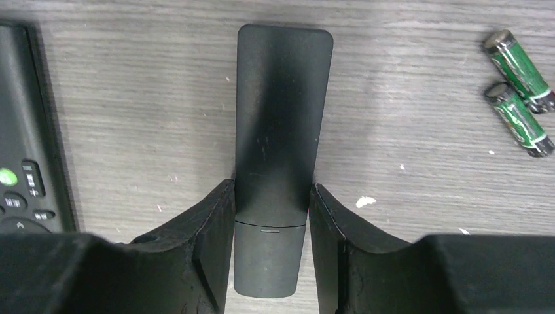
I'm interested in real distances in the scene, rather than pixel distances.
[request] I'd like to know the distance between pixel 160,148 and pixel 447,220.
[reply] About 16.4 cm.
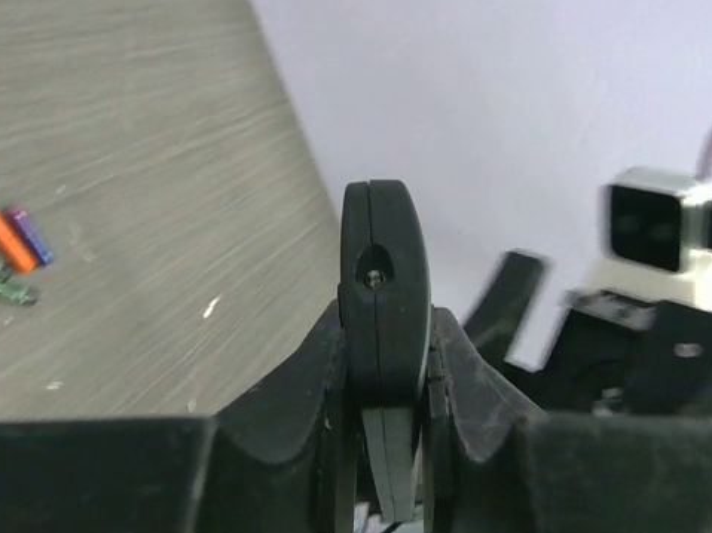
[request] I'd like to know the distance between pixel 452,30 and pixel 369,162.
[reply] About 19.0 cm.
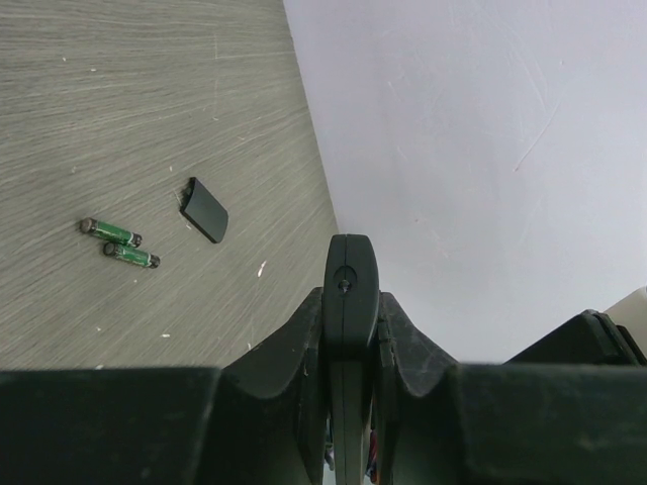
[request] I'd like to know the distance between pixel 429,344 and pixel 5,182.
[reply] About 25.6 cm.
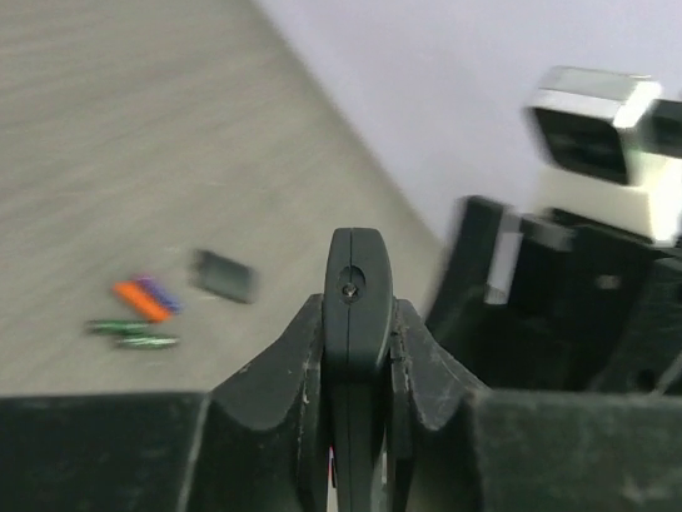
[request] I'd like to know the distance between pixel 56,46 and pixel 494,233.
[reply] About 44.1 cm.
